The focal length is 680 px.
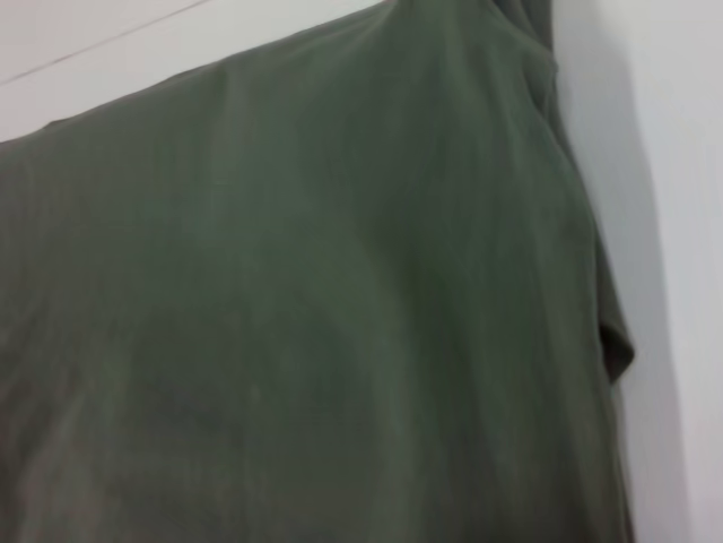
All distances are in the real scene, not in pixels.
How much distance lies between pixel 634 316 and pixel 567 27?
0.108m

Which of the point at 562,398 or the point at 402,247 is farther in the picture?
the point at 402,247

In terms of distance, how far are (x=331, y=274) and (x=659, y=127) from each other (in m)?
0.118

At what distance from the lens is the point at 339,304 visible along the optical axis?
238mm

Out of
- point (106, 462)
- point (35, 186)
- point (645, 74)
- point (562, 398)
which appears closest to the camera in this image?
point (562, 398)

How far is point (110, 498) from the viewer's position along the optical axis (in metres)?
0.266

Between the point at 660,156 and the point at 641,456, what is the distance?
0.303 feet

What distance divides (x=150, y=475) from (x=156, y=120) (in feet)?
0.526

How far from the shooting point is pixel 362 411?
0.734 ft

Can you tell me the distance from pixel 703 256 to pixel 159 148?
0.227 m

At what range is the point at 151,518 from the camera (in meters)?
0.255

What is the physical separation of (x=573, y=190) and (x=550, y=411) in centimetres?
6.6

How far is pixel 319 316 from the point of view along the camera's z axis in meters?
0.243

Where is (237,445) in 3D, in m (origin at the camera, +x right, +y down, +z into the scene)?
(-0.047, 0.061, 0.247)

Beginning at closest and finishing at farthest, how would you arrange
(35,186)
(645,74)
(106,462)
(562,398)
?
(562,398)
(645,74)
(106,462)
(35,186)

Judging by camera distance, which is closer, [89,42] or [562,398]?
[562,398]

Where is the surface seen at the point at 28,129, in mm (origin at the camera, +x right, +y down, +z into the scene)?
(-181, -77, 368)

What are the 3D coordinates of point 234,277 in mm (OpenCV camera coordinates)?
(-52, 1, 267)

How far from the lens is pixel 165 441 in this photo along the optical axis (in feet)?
0.859

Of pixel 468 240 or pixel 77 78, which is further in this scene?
pixel 77 78

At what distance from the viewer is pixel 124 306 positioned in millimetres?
293

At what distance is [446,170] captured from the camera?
23.1 centimetres

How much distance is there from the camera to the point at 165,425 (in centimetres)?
26.4
